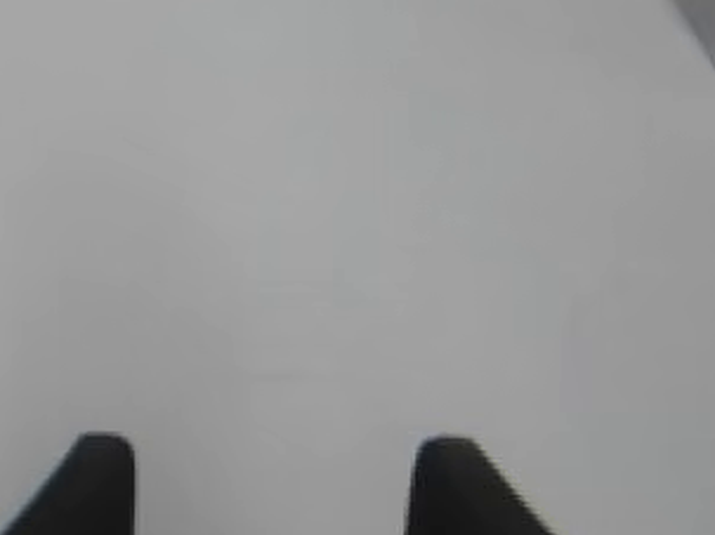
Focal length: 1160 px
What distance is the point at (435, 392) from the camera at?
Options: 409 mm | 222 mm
409 mm
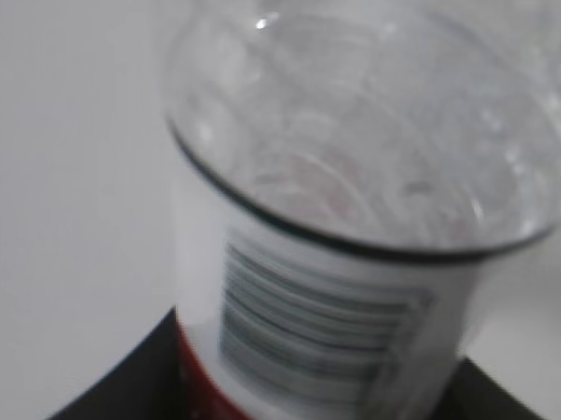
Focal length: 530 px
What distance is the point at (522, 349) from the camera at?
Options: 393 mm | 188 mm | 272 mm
272 mm
